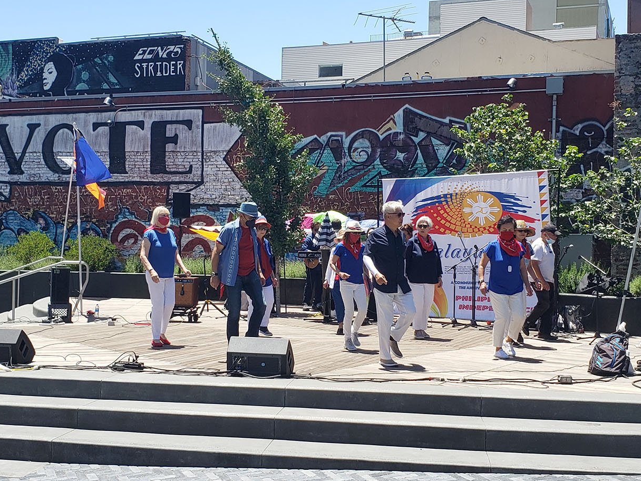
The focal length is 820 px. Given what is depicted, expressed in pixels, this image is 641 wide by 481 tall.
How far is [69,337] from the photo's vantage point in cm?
1159

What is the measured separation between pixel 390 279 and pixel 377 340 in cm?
311

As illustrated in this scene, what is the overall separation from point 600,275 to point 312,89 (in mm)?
12208

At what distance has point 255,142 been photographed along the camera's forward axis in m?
17.1

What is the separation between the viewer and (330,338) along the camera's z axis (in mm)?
11964

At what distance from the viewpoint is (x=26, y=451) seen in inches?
284

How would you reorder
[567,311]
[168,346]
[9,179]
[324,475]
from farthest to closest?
[9,179] > [567,311] > [168,346] > [324,475]

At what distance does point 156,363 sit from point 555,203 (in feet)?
38.0

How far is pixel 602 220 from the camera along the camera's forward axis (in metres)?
17.1

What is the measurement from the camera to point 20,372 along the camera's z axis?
856 centimetres

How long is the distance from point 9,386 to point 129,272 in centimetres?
1326

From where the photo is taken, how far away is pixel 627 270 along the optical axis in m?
17.8

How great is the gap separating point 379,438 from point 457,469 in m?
0.81

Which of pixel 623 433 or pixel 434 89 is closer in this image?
pixel 623 433

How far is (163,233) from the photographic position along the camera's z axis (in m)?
10.2

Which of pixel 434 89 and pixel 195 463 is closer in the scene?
pixel 195 463

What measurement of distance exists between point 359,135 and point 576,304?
37.1ft

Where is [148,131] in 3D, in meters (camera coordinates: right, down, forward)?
(-5.54, -3.52, 26.19)

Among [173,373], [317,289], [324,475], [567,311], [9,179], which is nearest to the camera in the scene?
[324,475]

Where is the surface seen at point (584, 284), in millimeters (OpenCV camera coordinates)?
(4583, 764, 14210)

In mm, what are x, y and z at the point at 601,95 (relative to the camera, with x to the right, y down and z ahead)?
(7161, -3706, 20842)

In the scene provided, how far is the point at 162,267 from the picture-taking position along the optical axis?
10043 millimetres

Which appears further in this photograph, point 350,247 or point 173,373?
point 350,247
